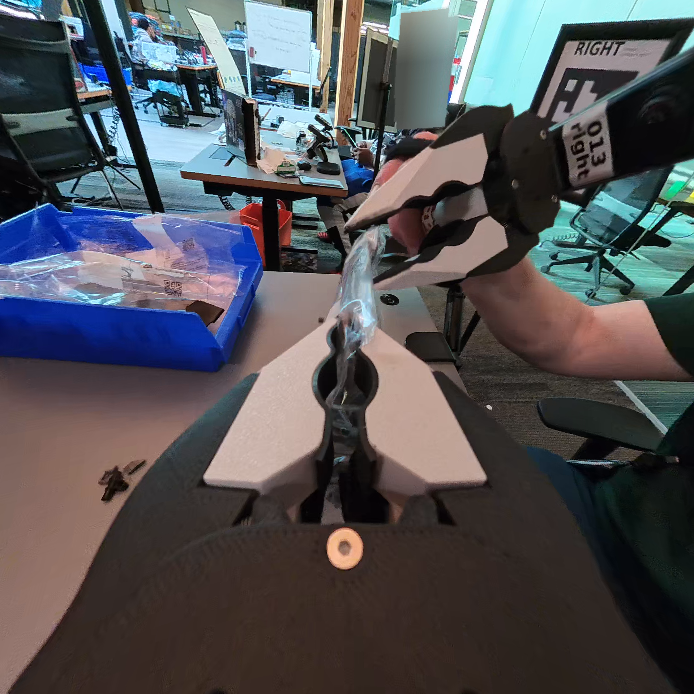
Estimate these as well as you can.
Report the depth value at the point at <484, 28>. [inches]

114.4

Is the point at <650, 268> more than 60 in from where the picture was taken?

yep

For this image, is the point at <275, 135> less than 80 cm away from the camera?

nope

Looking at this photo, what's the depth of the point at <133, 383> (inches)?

13.2

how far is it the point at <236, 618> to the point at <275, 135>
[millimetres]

2571

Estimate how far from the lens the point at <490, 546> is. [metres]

0.049

